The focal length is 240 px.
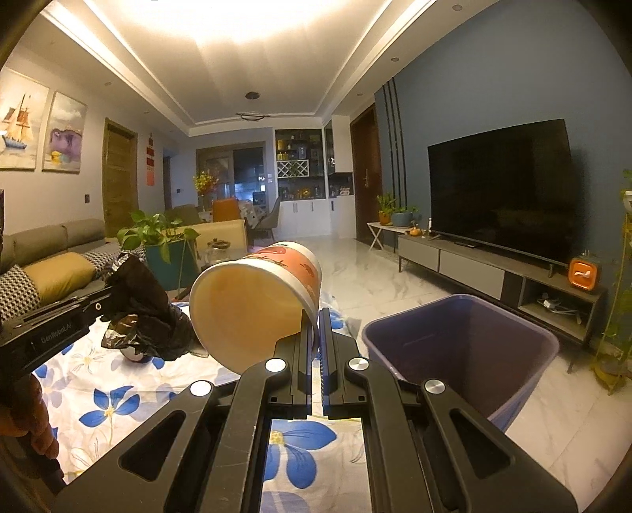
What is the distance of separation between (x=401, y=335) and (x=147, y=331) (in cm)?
34.0

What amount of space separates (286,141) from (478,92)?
3993mm

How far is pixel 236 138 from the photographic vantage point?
14.499 feet

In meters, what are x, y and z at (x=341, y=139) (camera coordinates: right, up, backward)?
(0.478, 2.252, -4.182)

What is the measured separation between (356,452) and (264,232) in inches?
148.12

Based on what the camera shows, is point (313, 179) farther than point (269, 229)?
Yes

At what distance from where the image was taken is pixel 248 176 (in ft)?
15.42

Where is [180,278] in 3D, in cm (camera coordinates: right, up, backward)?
(-40.8, -5.7, -65.8)

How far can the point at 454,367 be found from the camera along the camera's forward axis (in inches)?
14.64

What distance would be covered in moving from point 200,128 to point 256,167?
4.876 ft

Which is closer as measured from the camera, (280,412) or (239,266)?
(280,412)

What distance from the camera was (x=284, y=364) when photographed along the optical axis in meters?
0.08

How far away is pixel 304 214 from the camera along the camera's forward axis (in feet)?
16.12

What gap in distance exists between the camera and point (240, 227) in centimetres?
216.3

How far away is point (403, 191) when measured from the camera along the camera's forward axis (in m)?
2.80

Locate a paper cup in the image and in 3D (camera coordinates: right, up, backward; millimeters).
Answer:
[252, 299], at (-39, -25, -146)

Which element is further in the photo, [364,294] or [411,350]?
[364,294]

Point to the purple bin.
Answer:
(466, 347)

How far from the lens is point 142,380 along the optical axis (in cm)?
24.9
